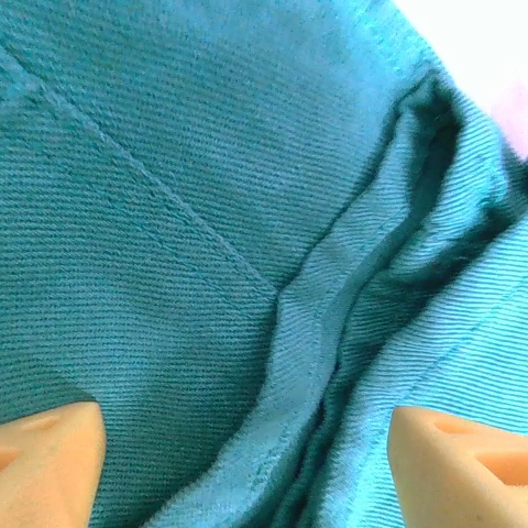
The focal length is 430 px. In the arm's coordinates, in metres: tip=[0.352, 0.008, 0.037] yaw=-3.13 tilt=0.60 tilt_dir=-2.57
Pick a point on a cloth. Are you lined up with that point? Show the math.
Cloth: pixel (237, 224)
Spot straight below the gripper: (217, 399)
Gap right in the image ≈ 0.006 m
Gap up in the image ≈ 0.043 m
Image right, in the arm's axes = (cos(yaw), sin(yaw)) = (cos(-3.13), sin(-3.13)) = (-1.000, -0.012)
Image up, in the arm's axes = (-sin(yaw), cos(yaw)) = (0.012, -1.000)
Move = gap right × image right + gap up × image up = 0.006 × (-1.000, -0.012) + 0.043 × (0.012, -1.000) = (-0.005, -0.043) m
New position = tip + move = (0.352, 0.008) + (-0.005, -0.043) = (0.347, -0.035) m
Length of the move = √((-0.005)² + (-0.043)²) = 0.043 m
Lined up (within 0.02 m)? 0.043 ≥ 0.02, so no
